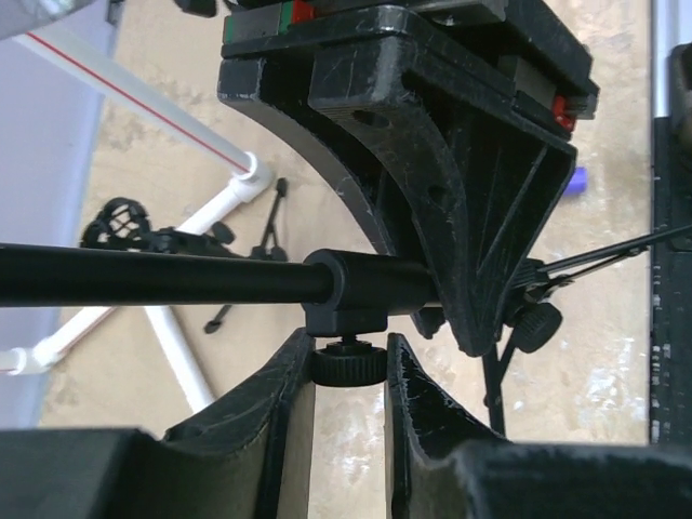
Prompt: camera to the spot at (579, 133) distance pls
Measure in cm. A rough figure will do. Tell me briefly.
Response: 45 centimetres, roughly.

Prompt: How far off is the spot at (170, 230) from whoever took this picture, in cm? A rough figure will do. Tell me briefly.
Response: 36 centimetres from the camera.

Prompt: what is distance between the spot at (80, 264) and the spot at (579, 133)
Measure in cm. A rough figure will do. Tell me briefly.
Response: Estimated: 48 centimetres.

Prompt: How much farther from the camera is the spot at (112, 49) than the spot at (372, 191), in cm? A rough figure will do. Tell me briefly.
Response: Around 60 centimetres, I think.

